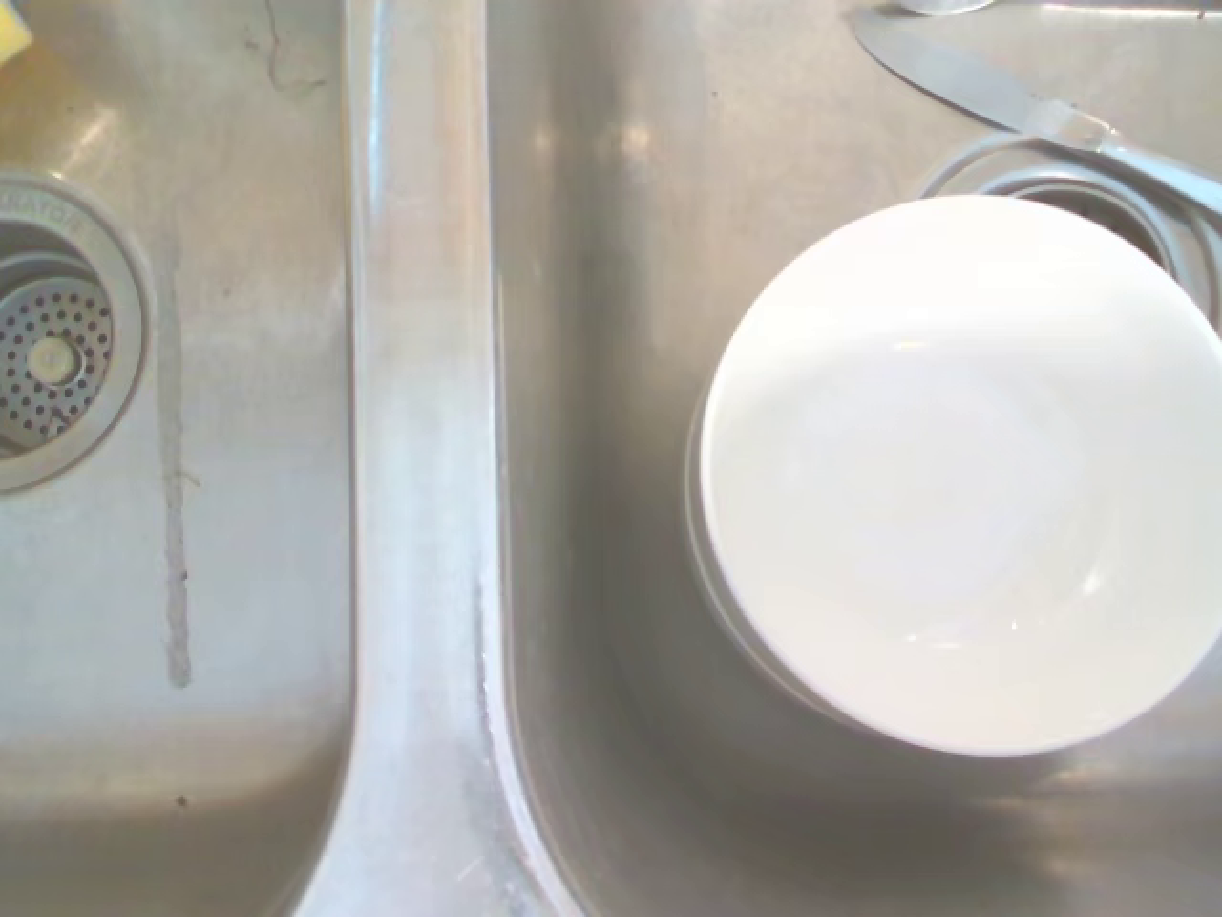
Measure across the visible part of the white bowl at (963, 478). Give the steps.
True size ≈ 15.7 cm
Opposite edges: (958, 195), (958, 753)
Size in pixels = 753 − 195 = 558 px
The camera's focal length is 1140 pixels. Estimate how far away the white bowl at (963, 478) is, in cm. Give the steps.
Distance = focal length × true size ÷ size in pixels = 1140 × 15.7 ÷ 558 = 32.1 cm
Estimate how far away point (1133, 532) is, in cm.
33.6
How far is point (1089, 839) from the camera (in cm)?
40.1
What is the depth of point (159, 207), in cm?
42.1
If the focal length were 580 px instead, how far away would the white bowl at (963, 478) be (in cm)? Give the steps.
Distance = focal length × true size ÷ size in pixels = 580 × 15.7 ÷ 558 = 16.3 cm
